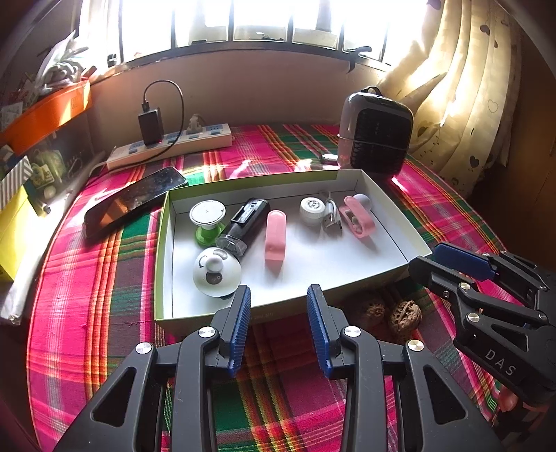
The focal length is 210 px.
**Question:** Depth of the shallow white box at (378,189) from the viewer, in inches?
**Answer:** Roughly 9.2 inches from the viewpoint.

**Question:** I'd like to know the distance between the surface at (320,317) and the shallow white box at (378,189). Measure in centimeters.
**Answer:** Just about 19.9 centimeters.

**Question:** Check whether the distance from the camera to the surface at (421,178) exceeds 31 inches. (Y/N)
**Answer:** N.

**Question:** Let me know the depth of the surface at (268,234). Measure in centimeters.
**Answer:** Approximately 18.7 centimeters.

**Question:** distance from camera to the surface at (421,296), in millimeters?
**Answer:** Depth: 175 millimeters.

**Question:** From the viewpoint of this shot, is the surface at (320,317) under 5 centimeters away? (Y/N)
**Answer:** N.

